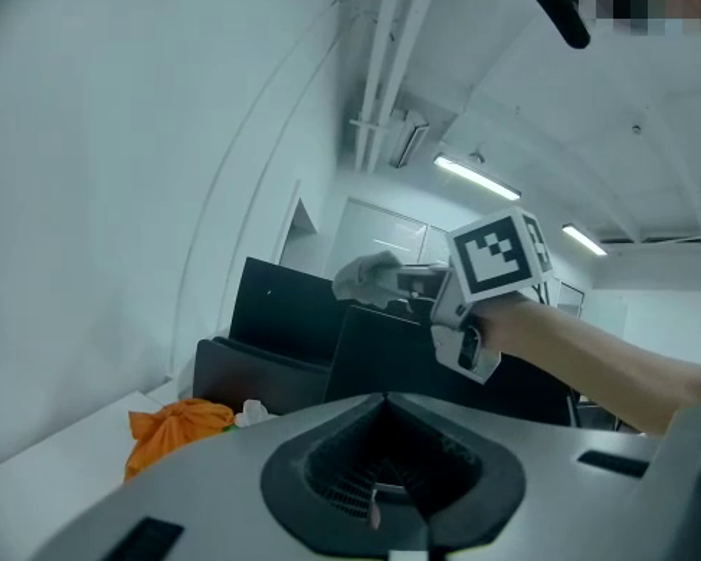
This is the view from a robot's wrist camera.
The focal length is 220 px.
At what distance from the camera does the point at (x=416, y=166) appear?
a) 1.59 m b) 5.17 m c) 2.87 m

c

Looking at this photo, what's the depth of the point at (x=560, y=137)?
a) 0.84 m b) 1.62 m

b

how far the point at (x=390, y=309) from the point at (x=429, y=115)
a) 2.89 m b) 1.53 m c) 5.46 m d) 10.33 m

a

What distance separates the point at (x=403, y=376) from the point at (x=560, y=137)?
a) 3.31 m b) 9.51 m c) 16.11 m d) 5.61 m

a

